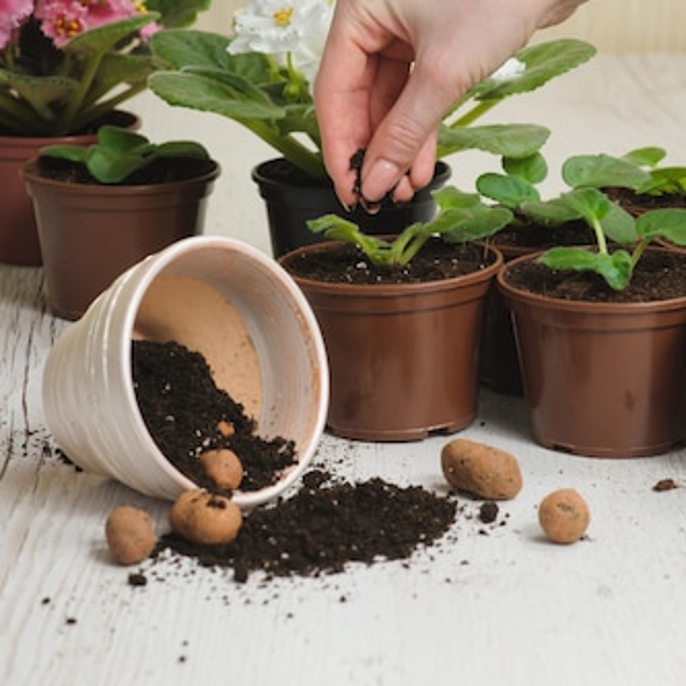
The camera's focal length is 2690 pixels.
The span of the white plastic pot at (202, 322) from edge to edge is 0.11 meters.
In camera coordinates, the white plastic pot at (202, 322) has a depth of 1.04 meters.
